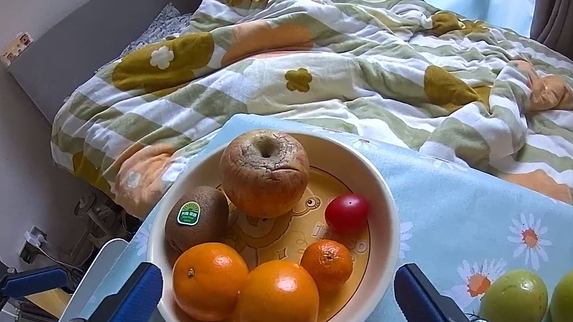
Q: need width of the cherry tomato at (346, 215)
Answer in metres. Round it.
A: 0.03 metres
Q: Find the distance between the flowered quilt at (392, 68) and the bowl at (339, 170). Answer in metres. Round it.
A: 0.47 metres
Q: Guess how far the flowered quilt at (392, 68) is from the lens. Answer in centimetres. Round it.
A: 57 centimetres
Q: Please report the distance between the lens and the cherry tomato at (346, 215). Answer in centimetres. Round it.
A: 20 centimetres
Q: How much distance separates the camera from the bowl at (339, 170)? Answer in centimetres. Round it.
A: 24 centimetres
